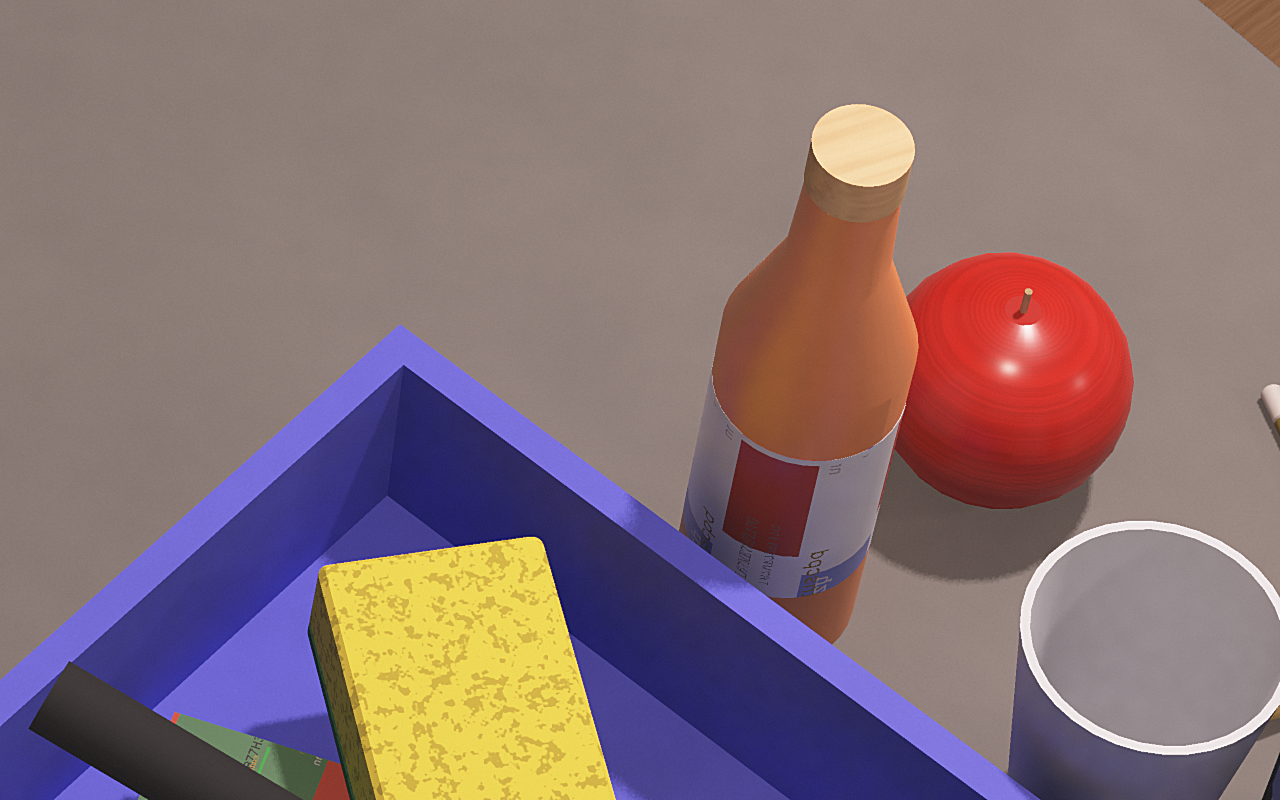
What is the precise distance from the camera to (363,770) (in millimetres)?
1639

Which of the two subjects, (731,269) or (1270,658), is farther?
(731,269)

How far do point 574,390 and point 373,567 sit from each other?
16.4cm

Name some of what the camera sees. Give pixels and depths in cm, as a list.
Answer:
- bottle [812, 382]: 163.9 cm

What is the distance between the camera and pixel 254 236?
1835 millimetres

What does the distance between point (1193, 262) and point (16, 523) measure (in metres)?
0.411

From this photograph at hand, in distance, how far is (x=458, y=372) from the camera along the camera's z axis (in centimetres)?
171.9

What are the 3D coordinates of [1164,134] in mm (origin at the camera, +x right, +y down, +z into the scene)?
(181, -91, 1902)

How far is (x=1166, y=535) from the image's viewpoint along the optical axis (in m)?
1.677

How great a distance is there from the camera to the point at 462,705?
5.404 feet

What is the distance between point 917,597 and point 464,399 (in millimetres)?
171

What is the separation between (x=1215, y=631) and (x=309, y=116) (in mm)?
375

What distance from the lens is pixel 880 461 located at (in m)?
1.684

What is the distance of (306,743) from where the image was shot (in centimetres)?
171.9

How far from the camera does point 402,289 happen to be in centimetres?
182.9

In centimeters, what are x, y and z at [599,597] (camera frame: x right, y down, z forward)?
(-1.3, 6.2, 172.7)

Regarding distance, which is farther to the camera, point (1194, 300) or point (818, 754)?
point (1194, 300)
